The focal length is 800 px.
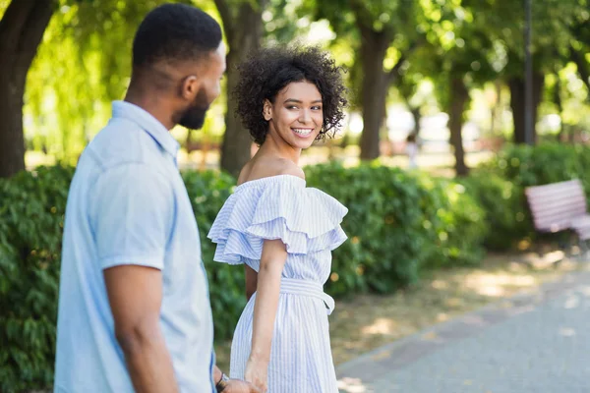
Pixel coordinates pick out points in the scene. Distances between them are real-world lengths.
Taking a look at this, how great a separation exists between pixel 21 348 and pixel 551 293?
6.13m

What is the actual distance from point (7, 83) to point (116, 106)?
5460mm

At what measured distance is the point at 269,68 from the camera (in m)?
2.91

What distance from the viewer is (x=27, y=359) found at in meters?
5.39

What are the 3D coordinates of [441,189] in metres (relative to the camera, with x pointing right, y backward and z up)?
(1.80, -9.80, 0.09)

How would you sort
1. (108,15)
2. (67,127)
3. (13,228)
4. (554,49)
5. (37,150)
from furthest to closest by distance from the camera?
(554,49)
(37,150)
(67,127)
(108,15)
(13,228)

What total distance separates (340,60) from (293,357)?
2654 cm

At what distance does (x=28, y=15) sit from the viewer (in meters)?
6.89

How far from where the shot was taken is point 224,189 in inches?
266

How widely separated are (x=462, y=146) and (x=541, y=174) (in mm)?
11425

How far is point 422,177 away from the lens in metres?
9.52

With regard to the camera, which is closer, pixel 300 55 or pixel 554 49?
pixel 300 55

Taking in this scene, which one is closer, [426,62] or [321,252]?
[321,252]

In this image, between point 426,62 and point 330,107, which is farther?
point 426,62

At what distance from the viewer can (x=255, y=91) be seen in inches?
116

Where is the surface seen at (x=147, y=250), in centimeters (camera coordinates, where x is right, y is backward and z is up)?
(-31, -169, -11)

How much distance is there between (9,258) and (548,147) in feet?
33.3

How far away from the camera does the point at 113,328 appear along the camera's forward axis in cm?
175

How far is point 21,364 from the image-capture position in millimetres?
5355

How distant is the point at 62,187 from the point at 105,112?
7.93 m

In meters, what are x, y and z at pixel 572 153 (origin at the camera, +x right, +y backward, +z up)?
(4.73, -13.56, 0.73)

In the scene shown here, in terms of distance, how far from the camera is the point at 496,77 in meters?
19.2

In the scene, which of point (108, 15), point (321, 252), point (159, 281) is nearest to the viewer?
point (159, 281)
